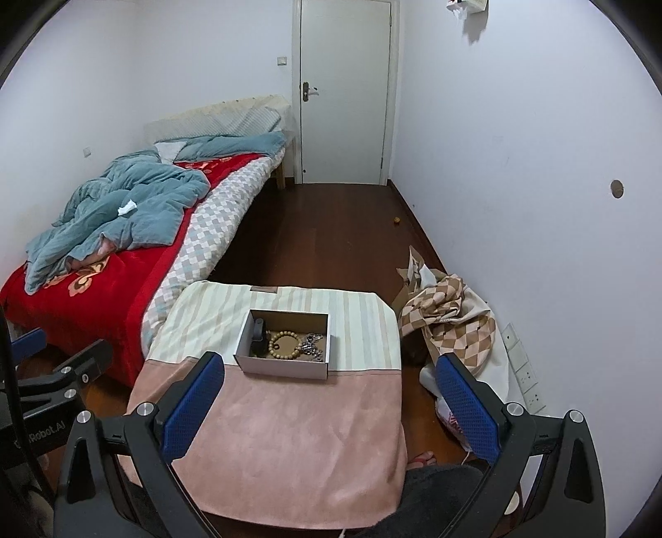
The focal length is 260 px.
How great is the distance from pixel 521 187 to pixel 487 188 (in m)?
0.220

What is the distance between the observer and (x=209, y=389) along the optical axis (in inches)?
3.62

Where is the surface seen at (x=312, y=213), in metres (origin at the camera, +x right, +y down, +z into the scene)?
(-0.132, -0.526, 1.933)

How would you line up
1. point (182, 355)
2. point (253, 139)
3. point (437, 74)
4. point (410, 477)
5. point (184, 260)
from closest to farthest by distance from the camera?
1. point (410, 477)
2. point (182, 355)
3. point (184, 260)
4. point (437, 74)
5. point (253, 139)

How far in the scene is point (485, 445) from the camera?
0.201ft

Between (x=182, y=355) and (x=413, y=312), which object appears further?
(x=413, y=312)

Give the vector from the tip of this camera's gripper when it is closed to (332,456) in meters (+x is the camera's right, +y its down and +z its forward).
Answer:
(0.004, 0.268, 0.241)

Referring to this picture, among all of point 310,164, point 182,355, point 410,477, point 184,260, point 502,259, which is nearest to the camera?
point 410,477

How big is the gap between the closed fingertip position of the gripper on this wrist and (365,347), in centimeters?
43.9

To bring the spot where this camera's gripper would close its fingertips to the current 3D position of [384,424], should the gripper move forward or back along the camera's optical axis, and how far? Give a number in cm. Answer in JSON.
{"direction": "forward", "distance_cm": 28.6}

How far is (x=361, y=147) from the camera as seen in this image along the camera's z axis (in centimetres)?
216.5

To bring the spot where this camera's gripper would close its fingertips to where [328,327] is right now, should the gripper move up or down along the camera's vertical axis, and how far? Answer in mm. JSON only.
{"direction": "down", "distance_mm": 54}

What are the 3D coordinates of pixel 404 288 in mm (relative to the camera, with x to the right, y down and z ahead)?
(320, 30, 1063)

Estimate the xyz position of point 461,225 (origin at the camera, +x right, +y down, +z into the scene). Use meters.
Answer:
(0.655, -0.278, 1.133)

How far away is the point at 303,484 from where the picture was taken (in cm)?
32.8

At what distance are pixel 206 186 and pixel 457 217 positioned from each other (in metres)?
1.231

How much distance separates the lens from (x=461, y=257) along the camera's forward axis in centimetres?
114.6

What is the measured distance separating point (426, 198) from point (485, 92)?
881 mm

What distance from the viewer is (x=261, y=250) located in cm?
155.8

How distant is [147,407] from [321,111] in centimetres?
242.0

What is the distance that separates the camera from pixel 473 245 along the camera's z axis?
3.385 ft

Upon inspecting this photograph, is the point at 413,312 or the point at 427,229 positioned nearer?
the point at 413,312

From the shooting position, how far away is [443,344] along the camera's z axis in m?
0.834

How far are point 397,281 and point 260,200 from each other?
1.410 metres

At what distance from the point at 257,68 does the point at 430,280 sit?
2207 mm

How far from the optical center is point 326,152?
2.201 m

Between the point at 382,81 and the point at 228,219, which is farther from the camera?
the point at 382,81
